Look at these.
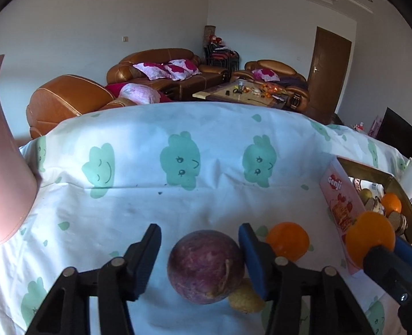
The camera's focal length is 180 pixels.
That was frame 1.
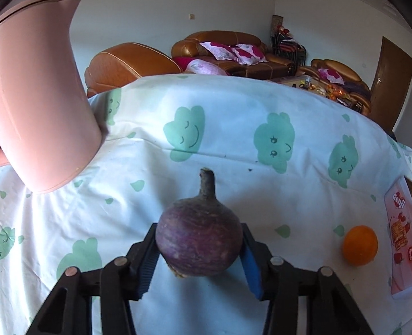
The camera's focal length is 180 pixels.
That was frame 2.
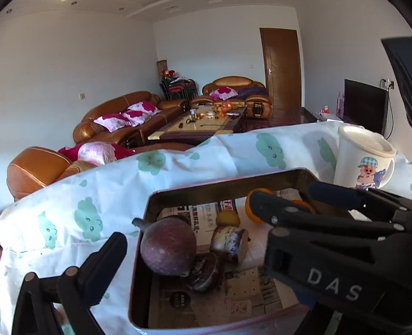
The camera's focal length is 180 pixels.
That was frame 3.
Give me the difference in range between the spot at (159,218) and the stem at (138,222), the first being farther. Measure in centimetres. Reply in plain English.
The gap is 6.1 centimetres.
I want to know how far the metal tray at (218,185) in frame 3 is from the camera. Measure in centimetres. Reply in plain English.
Roughly 20.2 centimetres from the viewpoint.
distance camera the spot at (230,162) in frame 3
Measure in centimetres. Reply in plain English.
That's 23.6 centimetres.
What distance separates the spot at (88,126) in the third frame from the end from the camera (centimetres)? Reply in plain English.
That's 17.7 centimetres.
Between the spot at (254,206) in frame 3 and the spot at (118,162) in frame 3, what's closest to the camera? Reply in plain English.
The spot at (254,206) in frame 3, by the look of it.
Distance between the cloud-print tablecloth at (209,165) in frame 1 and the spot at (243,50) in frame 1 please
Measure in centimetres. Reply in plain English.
My estimate is 439.8 centimetres.
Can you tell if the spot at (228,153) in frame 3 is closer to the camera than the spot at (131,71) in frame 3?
Yes.
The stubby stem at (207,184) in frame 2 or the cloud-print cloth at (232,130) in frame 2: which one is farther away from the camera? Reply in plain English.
My answer is the cloud-print cloth.
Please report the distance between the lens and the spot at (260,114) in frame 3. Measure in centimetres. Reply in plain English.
Maybe 306.8 centimetres.
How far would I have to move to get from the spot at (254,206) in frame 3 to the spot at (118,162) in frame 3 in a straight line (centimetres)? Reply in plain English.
Approximately 20.8 centimetres.
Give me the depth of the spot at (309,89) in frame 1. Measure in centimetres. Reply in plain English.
Somewhere near 336.3 centimetres.
